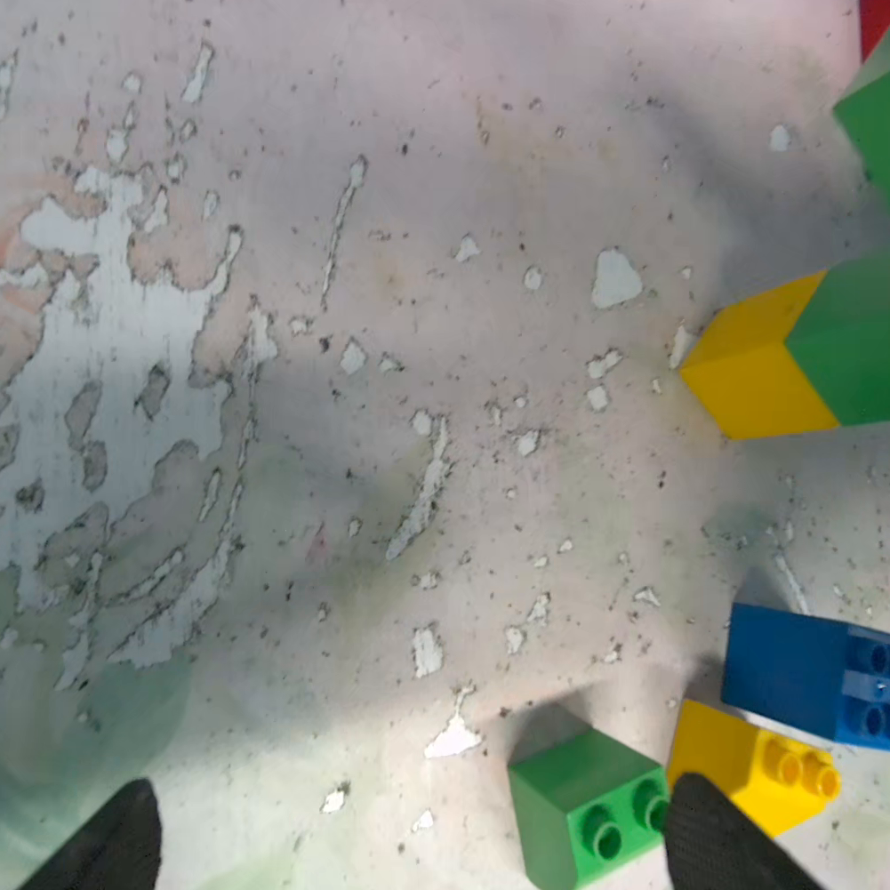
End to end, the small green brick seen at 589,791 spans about 4.2cm.
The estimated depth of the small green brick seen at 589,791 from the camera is 15.1cm.
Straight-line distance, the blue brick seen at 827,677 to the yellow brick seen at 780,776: 3.1cm.
